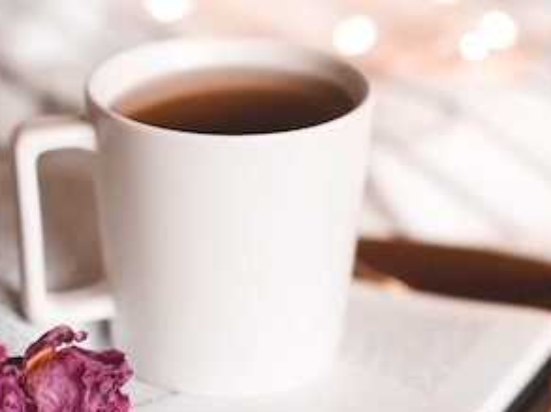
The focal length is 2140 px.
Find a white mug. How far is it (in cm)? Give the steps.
Location: (211, 215)
Endpoints: (200, 38), (219, 392)
Size in pixels = sqrt((219 - 200)**2 + (392 - 38)**2) = 355 px
Real size ~ 9.0 cm
Depth = focal length * real size / size in pixels = 2140 * 9.0 / 355 = 54.3 cm
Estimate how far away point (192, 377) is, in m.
0.553
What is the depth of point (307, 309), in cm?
55.1
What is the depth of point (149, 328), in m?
0.554
